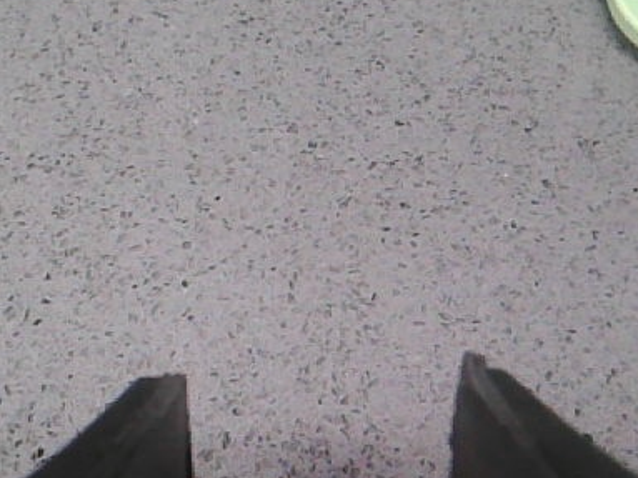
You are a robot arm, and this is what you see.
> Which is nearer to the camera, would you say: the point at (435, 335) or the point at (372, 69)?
The point at (435, 335)
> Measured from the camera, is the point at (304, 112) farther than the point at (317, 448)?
Yes
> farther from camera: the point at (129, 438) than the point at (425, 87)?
No
